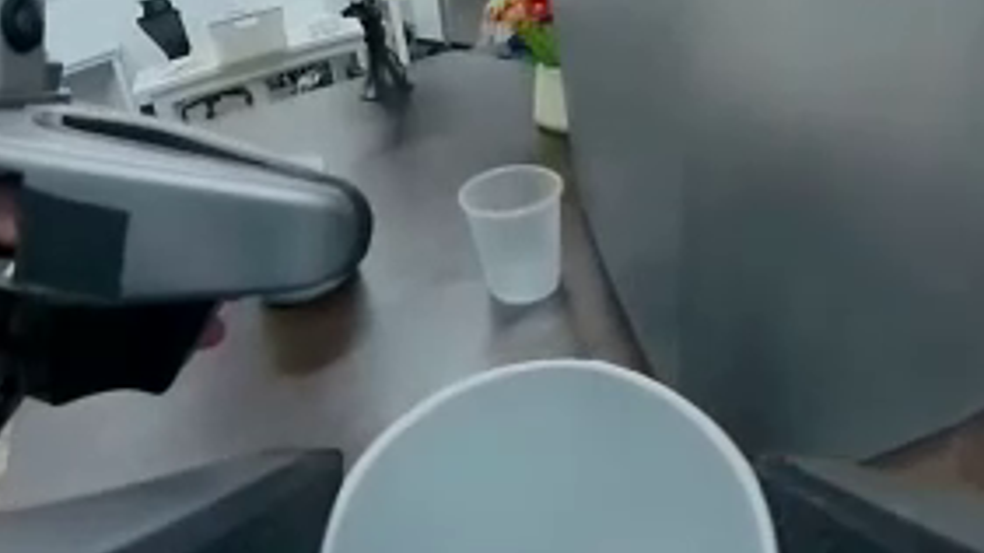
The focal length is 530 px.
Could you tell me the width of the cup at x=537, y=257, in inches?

roughly 2.2 in

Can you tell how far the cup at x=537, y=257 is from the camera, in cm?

roughly 33.6 cm

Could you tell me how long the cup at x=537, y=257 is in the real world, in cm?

roughly 9.4 cm

